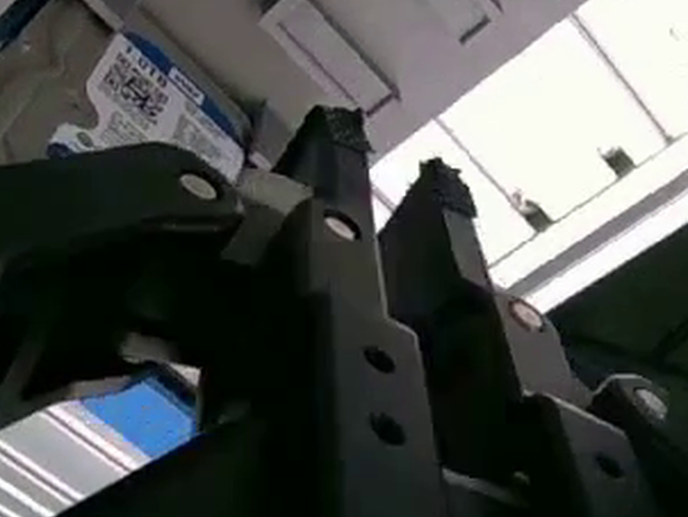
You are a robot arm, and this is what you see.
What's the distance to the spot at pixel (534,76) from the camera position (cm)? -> 34.4 cm
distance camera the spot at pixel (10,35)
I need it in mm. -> 247 mm
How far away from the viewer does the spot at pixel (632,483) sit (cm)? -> 9.4 cm
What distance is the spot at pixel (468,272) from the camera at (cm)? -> 13.2 cm
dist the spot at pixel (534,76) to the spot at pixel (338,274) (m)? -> 0.261 m
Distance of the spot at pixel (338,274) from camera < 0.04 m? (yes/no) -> no
